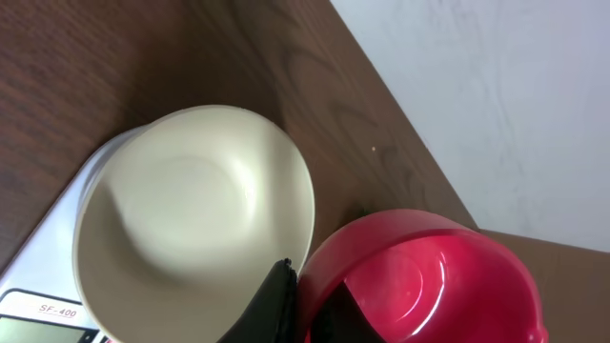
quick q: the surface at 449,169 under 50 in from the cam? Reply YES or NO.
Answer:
YES.
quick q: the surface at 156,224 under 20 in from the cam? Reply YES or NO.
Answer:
YES.
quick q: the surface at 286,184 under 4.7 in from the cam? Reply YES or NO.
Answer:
NO.
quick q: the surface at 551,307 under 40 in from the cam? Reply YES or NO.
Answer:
YES.
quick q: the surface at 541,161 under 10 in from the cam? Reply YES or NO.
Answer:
NO.
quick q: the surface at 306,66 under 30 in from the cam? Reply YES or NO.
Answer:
YES.
